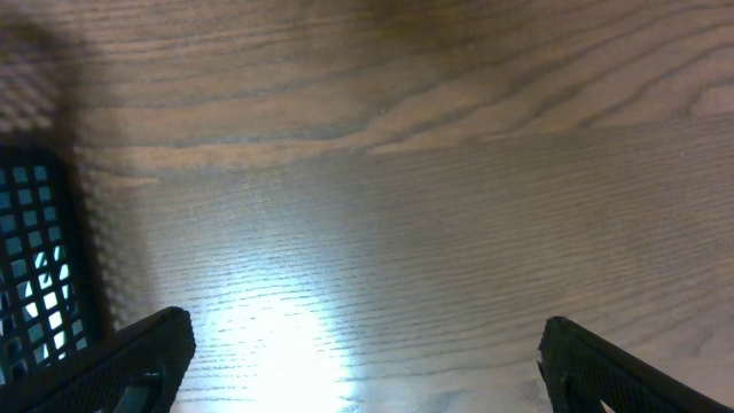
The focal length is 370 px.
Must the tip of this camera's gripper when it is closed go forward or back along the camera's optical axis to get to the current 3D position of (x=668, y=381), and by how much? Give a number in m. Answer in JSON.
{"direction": "back", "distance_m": 0.031}

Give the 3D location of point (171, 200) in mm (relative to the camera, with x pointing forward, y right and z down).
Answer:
(246, -128, -3)

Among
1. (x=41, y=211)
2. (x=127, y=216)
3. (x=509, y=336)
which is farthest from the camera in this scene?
(x=509, y=336)

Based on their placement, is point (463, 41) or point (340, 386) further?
point (340, 386)

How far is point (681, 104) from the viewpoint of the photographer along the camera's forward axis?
24.8 cm

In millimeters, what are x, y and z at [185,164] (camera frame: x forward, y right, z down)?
(243, -117, -26)

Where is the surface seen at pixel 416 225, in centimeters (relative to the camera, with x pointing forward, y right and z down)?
(25.4, 3.6, 1.4)

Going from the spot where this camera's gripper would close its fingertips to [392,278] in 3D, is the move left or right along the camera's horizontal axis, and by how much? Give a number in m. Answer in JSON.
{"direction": "right", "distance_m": 0.020}

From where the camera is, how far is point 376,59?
237 millimetres

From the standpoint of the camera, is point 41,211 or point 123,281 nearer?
point 41,211

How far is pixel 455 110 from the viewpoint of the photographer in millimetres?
244

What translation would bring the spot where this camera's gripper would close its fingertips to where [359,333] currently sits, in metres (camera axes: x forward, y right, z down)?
(0.169, -0.003, 0.056)

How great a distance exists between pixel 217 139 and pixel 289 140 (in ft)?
0.154

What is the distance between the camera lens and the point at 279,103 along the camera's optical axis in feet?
0.785

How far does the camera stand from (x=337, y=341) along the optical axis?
26.4 centimetres

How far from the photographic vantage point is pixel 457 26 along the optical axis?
0.236m

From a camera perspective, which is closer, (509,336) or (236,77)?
(236,77)

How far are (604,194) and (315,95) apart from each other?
208 mm

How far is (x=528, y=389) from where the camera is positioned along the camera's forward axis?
0.900 ft

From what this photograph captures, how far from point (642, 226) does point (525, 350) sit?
12.0cm

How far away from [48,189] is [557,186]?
327mm

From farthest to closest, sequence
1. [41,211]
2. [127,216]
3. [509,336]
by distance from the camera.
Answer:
1. [509,336]
2. [127,216]
3. [41,211]

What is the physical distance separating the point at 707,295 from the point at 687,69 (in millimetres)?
161

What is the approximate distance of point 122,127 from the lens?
0.238m

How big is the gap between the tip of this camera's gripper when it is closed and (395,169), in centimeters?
16.5

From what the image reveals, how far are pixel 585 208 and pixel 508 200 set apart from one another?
0.180 feet

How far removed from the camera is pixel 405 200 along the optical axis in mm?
251
